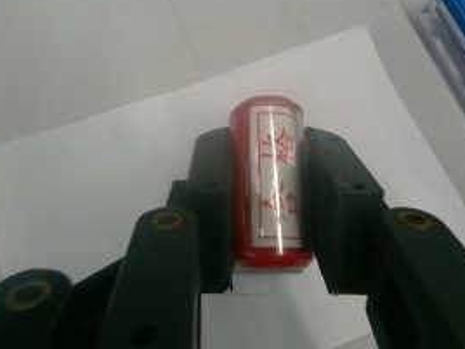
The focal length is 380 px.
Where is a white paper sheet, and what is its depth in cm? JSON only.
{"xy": [77, 177], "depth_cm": 13.4}
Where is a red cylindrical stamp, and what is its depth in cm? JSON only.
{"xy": [271, 237], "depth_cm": 8.4}
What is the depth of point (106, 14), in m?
0.156
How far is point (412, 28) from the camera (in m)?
0.157
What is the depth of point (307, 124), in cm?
14.1
